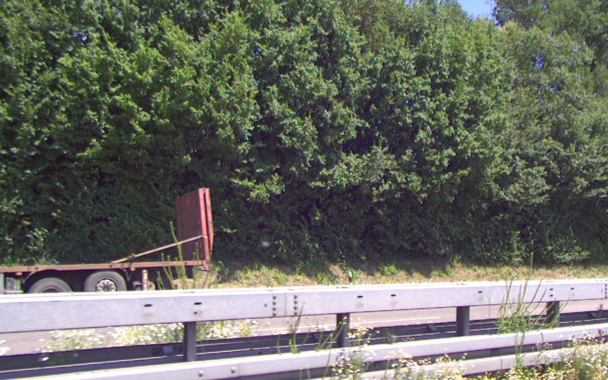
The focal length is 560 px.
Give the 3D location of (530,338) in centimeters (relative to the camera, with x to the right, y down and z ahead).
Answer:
(211, 133, 505)

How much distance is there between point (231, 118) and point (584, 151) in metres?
26.7

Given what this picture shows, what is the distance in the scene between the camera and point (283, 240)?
29.1 meters

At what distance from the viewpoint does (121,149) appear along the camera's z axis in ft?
77.4

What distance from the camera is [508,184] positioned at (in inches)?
1350

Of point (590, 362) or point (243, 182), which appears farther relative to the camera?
point (243, 182)

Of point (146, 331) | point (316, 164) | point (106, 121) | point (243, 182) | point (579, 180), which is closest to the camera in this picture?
point (146, 331)

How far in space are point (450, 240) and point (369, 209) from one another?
631cm

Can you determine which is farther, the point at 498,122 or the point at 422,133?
the point at 498,122

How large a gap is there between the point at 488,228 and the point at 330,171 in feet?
45.8

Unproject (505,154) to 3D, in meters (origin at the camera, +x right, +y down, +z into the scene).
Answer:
(12.47, -2.07, 34.57)

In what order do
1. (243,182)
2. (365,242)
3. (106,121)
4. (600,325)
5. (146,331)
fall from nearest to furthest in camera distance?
(146,331)
(600,325)
(106,121)
(243,182)
(365,242)

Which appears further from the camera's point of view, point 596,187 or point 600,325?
point 596,187

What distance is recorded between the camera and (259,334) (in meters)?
4.62

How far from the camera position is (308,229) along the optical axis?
3056cm

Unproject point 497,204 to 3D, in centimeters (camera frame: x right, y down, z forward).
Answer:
(1327, 97, 3810)

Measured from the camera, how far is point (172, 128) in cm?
2457

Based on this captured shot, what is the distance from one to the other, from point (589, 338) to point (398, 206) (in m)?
27.1

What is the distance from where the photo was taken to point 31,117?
22775mm

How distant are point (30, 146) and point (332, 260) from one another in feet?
51.4

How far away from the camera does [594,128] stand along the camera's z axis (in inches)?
1551

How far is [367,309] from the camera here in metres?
4.38

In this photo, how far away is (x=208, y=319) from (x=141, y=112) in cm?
2139
